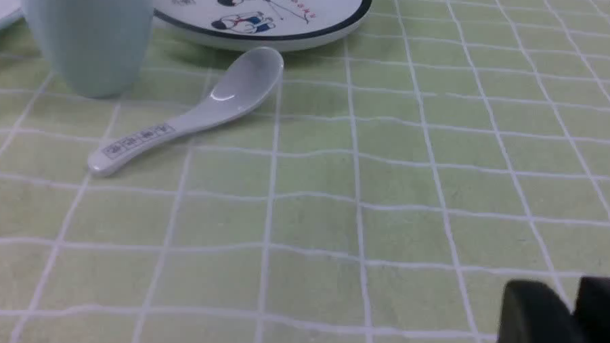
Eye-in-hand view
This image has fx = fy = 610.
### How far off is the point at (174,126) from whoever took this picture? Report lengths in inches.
Roughly 14 in.

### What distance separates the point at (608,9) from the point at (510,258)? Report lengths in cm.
Roughly 38 cm.

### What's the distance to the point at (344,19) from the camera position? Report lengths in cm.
Roughly 45 cm.

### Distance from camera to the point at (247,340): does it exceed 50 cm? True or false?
False.

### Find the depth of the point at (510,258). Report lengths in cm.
Roughly 31 cm.

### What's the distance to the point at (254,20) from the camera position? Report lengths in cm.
Roughly 45 cm.

